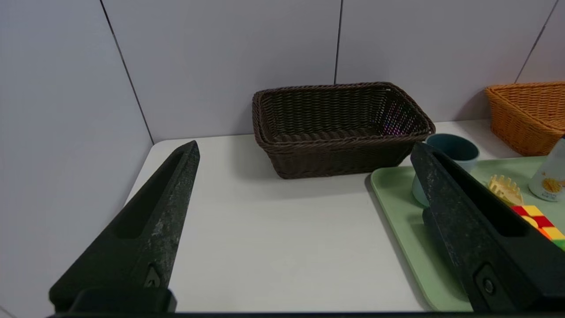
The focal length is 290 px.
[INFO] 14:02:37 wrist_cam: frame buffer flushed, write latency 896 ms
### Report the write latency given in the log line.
896 ms

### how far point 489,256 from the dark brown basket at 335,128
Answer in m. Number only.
0.559

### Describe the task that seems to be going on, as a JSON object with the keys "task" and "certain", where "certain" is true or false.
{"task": "moving items between the green tray and the dark brown basket", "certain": false}

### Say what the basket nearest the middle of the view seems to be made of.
Woven wicker or wicker-like plastic

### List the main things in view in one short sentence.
There is a dark brown basket, an orange-brown basket, and a green tray holding a blue-grey cup, a white cup and some colourful items, all on a white table.

